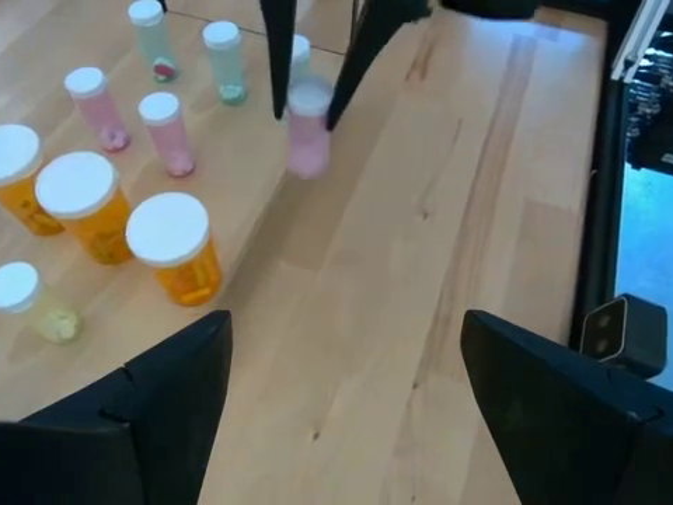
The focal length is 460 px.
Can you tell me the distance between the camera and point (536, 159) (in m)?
0.433

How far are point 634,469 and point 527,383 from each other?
0.073 feet

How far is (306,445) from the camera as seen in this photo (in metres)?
0.291

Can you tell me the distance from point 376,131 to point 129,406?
0.407m

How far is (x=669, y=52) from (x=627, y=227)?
0.963 meters

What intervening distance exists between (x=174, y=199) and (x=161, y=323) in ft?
0.274

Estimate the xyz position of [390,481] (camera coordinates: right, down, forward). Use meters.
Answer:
(0.033, 0.143, 0.283)

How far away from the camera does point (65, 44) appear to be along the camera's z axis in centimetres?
48.3

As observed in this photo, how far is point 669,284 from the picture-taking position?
4.233ft

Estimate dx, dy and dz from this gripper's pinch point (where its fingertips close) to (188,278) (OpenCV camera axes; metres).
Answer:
(-0.089, -0.005, 0.153)

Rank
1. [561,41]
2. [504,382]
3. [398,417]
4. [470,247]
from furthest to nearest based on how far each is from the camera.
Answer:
[561,41] → [470,247] → [398,417] → [504,382]

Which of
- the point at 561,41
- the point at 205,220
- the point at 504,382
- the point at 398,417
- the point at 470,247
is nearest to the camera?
the point at 504,382

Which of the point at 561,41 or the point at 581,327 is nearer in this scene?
the point at 581,327

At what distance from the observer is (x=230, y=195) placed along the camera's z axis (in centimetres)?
33.6

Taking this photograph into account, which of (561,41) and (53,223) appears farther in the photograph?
(561,41)

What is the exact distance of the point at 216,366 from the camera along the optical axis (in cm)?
9.2

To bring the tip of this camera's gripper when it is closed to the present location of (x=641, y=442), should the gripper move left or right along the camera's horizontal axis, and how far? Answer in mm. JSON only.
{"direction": "right", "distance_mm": 36}

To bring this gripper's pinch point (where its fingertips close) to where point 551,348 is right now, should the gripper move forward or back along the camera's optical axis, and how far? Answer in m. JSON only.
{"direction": "back", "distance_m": 0.025}

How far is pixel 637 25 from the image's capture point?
486mm

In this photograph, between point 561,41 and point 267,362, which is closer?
point 267,362

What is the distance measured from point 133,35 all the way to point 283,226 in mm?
313

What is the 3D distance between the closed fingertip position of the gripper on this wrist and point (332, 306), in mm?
234

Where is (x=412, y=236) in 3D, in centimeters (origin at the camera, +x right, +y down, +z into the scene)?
(6.2, -1.3, 38.0)

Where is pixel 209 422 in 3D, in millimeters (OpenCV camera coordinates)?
(-25, 34, 88)

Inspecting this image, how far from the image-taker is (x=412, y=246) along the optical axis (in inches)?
14.75

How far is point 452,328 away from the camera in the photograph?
34.0 centimetres

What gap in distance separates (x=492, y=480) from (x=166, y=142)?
30.9 cm
